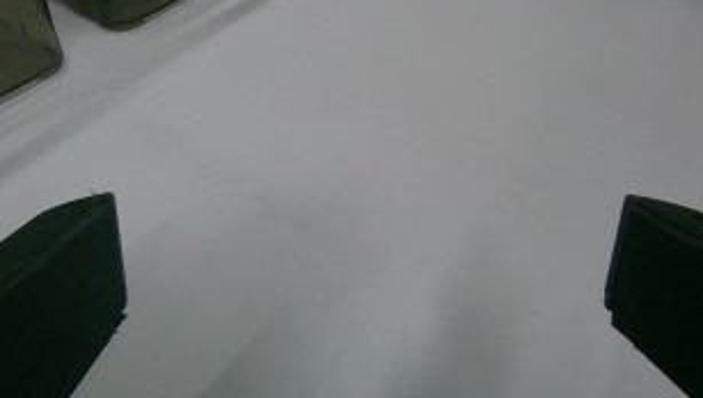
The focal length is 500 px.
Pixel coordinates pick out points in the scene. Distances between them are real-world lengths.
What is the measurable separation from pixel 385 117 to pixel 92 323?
0.473 feet

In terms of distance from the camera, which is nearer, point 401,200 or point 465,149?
point 401,200

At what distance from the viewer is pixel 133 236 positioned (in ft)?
0.478

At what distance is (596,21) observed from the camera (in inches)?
10.71

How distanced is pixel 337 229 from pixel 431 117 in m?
0.070

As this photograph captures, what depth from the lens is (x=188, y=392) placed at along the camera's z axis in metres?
0.121

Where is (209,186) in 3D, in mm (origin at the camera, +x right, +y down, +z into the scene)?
(-47, -4, 162)

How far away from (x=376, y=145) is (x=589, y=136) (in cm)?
9.0

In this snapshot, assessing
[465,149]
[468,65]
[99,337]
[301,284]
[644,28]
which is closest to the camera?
[99,337]

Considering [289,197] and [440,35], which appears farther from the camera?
[440,35]

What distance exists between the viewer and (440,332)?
0.142 metres

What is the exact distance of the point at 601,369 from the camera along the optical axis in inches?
5.60

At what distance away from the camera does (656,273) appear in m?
0.081

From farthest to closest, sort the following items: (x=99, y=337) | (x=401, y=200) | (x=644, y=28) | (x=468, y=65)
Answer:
(x=644, y=28)
(x=468, y=65)
(x=401, y=200)
(x=99, y=337)

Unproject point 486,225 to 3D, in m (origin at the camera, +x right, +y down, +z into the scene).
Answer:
(0.045, 0.009, 0.169)

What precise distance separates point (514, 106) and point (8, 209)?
0.627 ft

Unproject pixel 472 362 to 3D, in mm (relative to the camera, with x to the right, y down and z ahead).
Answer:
(32, 44, 138)

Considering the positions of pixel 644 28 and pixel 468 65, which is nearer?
pixel 468 65

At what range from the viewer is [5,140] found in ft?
0.527

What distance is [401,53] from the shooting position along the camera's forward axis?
226 mm

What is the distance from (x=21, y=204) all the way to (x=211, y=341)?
0.076m

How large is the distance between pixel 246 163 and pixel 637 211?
0.122m

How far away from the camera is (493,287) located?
15.4 cm
